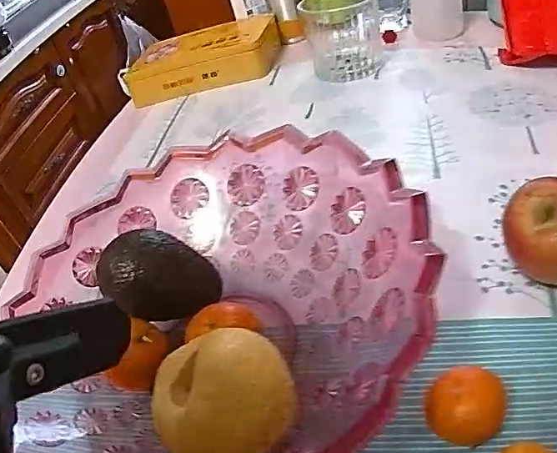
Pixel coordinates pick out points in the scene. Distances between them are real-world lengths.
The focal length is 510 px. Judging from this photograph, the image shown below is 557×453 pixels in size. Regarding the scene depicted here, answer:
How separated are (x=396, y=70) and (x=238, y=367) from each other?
1.338 ft

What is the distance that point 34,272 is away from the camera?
331 mm

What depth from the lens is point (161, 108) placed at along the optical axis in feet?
2.01

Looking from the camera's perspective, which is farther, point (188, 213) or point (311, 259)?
point (188, 213)

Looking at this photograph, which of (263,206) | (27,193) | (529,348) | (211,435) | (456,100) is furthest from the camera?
(27,193)

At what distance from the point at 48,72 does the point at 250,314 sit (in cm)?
146.1

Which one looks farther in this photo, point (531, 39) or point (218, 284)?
point (531, 39)

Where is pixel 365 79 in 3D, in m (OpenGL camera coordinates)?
(0.084, 0.157, -0.522)

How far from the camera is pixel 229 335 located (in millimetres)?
229

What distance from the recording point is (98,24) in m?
1.65

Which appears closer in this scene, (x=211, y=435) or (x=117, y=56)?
(x=211, y=435)

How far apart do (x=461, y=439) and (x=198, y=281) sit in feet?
0.59

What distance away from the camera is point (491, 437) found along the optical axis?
20.7cm

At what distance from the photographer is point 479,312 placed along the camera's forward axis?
277 mm

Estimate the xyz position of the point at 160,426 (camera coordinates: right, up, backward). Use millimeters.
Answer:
(-59, -89, -222)

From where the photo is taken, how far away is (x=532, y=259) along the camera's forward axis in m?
0.26

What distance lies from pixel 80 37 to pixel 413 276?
5.489ft

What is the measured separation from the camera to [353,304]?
0.27m

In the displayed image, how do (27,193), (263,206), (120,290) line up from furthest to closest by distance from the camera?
1. (27,193)
2. (263,206)
3. (120,290)

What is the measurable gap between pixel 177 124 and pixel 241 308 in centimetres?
33.3

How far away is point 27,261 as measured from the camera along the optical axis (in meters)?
0.47

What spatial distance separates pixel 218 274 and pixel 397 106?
0.25 meters

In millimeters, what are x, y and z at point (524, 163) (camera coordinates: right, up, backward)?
(185, 55, -362)
